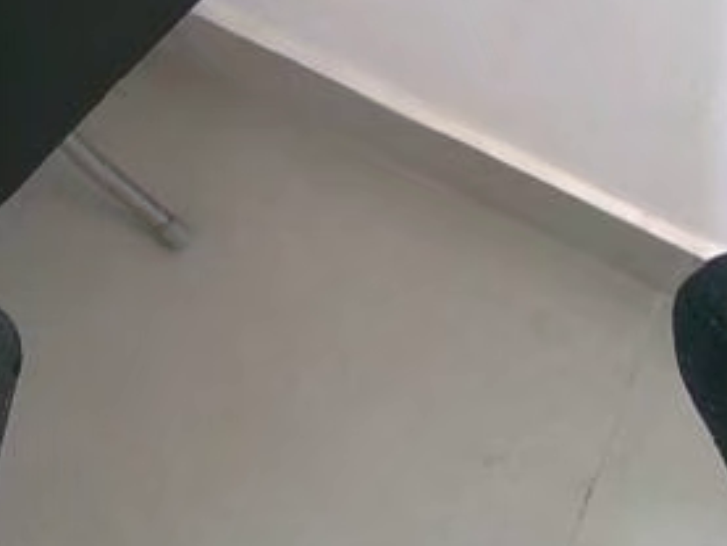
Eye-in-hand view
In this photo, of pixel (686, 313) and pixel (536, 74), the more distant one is pixel (536, 74).
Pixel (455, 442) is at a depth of 39.1 inches.
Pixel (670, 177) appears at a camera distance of 36.8 inches.
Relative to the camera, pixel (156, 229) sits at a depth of 42.2 inches.
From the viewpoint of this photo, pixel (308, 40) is 40.7 inches away.
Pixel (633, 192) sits 38.1 inches from the camera.
